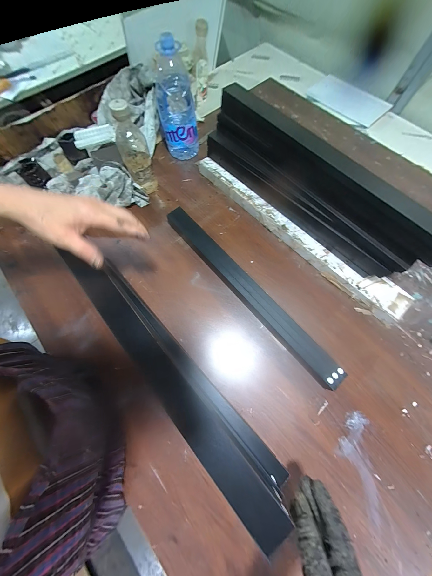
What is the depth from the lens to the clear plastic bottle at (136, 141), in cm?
50.4
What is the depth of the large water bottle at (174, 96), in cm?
52.5
